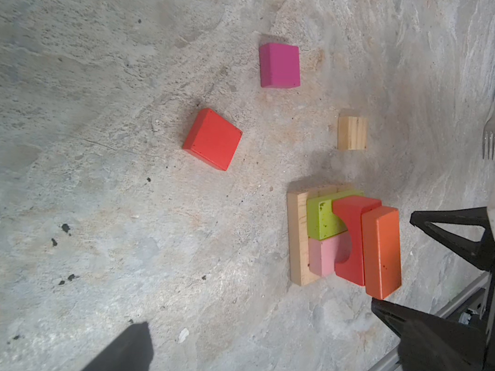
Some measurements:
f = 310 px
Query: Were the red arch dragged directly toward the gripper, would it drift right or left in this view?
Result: left
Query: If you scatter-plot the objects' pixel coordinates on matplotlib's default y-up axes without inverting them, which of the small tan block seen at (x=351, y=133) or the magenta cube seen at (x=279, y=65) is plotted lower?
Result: the magenta cube
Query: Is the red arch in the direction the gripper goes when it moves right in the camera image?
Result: yes
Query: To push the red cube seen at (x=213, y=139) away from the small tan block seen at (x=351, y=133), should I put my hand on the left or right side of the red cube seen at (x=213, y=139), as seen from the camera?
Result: right
